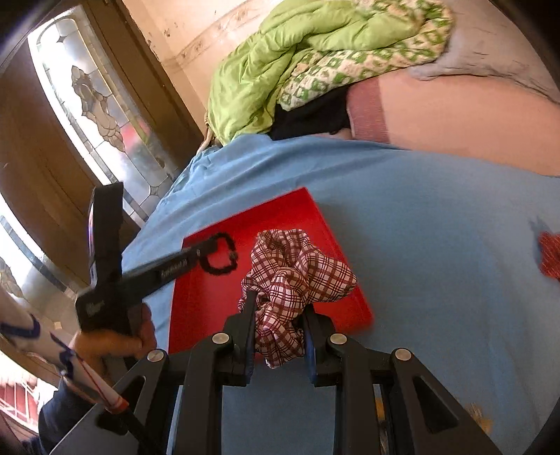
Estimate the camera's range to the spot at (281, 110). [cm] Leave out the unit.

55.0

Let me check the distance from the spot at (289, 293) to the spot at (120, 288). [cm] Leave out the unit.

12.8

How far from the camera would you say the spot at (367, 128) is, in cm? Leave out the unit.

43.8

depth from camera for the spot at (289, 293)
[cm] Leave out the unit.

9.9

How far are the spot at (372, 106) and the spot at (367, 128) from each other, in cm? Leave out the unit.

6.3

